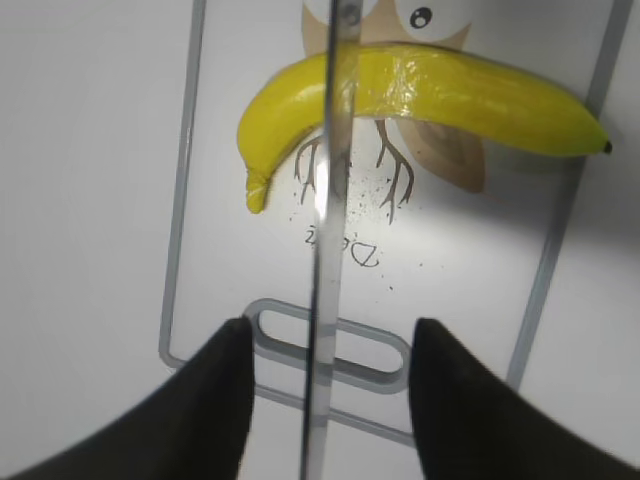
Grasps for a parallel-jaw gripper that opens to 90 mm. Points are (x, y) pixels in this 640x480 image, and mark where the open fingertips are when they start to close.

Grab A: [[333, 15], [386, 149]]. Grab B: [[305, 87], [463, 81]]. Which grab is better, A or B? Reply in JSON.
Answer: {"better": "A", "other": "too_narrow"}

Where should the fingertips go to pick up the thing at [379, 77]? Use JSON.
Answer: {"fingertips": [[380, 26], [401, 144]]}

